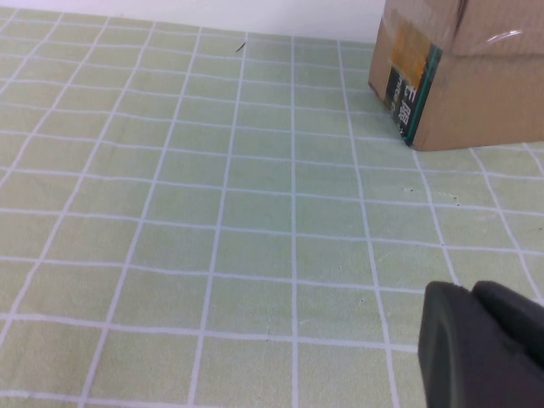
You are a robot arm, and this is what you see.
(1) Determine whether the spot at (103, 272) or the spot at (126, 394) is closer to the camera.
1) the spot at (126, 394)
2) the spot at (103, 272)
Solution: 1) the spot at (126, 394)
(2) Need the closer of the spot at (239, 369) and the spot at (535, 248) to the camera.
1) the spot at (535, 248)
2) the spot at (239, 369)
Solution: 2) the spot at (239, 369)
(3) Quick sanity check: the spot at (133, 375) more than 20 cm out from the camera?
1) No
2) Yes
Solution: 2) Yes
